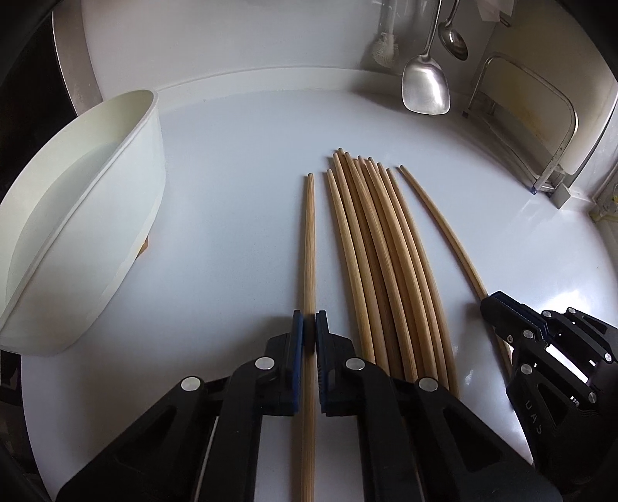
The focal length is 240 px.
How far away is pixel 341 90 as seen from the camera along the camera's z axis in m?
0.31

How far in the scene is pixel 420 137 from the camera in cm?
25.0

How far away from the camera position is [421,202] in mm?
185

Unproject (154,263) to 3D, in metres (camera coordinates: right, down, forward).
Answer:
(-0.109, 0.004, 0.143)

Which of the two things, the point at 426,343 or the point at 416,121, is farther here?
the point at 416,121

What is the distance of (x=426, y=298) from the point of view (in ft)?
0.43

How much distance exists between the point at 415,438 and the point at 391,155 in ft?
0.78

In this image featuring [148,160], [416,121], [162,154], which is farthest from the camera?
[416,121]

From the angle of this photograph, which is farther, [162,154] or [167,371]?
[162,154]

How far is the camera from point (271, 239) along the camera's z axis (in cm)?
15.8

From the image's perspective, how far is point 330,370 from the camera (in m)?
0.08

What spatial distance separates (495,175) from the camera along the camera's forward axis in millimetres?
231

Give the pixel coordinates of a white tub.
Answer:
(77, 216)

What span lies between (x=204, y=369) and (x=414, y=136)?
31.7 centimetres

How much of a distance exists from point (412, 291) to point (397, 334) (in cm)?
2.8

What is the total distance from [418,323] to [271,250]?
0.333ft

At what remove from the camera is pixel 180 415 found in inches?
1.95

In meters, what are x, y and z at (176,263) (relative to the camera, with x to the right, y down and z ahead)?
(-0.090, 0.004, 0.144)

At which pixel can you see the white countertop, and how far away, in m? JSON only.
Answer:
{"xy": [232, 193], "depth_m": 0.179}
